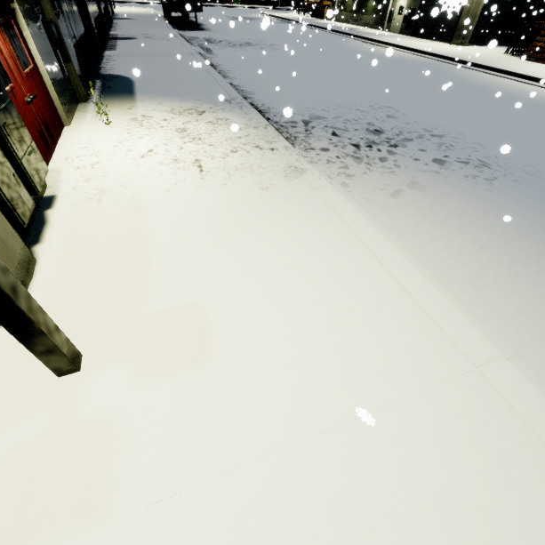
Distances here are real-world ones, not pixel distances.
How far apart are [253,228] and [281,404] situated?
8.25 ft

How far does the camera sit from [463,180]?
6.15 meters

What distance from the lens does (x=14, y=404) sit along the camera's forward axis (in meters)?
2.37

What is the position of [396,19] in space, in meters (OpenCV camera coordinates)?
(12.38, -25.36, 28.11)

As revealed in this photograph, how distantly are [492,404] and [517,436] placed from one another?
0.26m

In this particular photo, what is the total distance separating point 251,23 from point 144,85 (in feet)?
99.4

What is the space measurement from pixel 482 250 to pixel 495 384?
2.60 meters

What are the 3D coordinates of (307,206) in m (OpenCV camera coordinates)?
(0.57, -1.08, 4.64)

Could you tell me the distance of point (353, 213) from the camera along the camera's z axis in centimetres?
447

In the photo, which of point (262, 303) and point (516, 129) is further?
point (516, 129)

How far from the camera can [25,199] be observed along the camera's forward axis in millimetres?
3627

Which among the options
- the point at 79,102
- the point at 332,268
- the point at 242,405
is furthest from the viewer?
the point at 79,102

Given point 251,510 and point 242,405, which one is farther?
point 242,405

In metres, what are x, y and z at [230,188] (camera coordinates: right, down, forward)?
(-0.73, -1.46, 4.96)

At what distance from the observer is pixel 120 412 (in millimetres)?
2349

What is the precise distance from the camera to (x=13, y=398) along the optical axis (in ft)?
7.90

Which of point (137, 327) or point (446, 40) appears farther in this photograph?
point (446, 40)

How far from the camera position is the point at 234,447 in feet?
7.19

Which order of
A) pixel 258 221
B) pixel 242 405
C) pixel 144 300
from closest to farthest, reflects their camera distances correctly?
pixel 242 405, pixel 144 300, pixel 258 221

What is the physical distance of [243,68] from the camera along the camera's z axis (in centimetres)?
1370

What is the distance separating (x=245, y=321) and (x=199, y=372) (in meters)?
0.68

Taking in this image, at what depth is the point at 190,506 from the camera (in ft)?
6.39

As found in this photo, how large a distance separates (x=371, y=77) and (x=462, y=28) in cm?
1720
